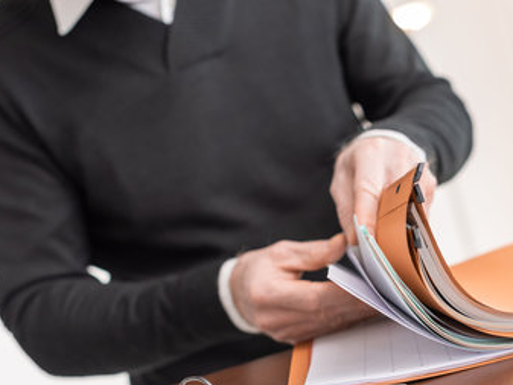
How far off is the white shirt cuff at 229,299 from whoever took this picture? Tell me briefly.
Close to 145 cm.
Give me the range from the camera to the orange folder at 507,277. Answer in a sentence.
The orange folder at 507,277 sits about 131 cm away.
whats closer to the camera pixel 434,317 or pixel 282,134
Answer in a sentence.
The closer one is pixel 434,317.
